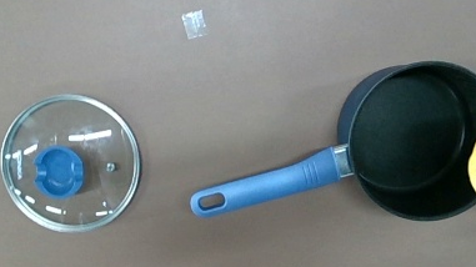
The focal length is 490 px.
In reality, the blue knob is 5.2 centimeters wide.
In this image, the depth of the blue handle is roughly 50.6 centimeters.
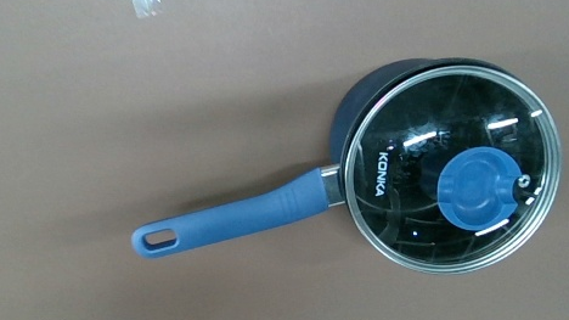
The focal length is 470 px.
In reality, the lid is 17.0 centimeters wide.
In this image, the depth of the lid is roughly 32.9 centimeters.
